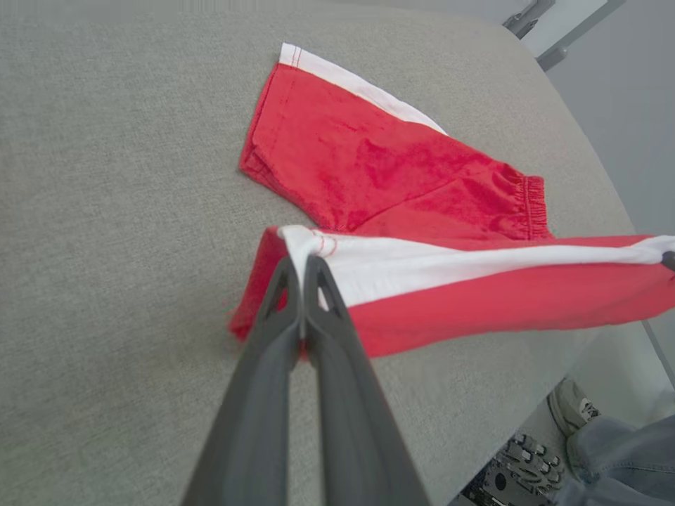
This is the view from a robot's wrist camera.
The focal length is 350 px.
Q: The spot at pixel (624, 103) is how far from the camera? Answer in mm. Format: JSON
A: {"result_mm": 989}
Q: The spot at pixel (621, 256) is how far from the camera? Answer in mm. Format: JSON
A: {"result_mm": 212}
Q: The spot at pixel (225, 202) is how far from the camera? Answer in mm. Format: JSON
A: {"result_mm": 239}
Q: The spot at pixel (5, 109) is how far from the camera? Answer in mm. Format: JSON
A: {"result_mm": 198}
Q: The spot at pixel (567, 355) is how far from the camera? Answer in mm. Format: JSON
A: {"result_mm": 380}
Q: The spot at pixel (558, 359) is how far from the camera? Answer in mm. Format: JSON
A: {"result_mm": 370}
